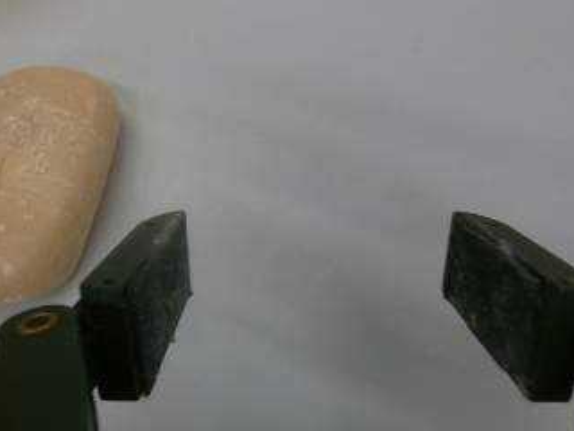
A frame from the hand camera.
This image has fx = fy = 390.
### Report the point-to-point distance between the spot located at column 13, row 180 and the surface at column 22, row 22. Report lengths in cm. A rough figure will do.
11cm

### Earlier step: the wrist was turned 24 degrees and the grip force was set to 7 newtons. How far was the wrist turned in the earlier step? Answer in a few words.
24 degrees

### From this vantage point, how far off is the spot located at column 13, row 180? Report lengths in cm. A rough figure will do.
12cm

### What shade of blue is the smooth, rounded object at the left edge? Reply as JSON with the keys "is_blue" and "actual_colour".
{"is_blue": false, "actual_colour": "tan"}

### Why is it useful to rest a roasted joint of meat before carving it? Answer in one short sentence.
Resting helps the meat keep more of its juices when it is cut.

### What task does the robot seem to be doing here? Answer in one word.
Grasping

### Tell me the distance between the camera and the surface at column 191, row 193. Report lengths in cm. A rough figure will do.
15cm

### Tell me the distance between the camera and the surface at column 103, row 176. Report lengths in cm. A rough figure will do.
14cm

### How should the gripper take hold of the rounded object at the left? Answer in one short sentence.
Line the jaws up with its narrower sides and close them gently.

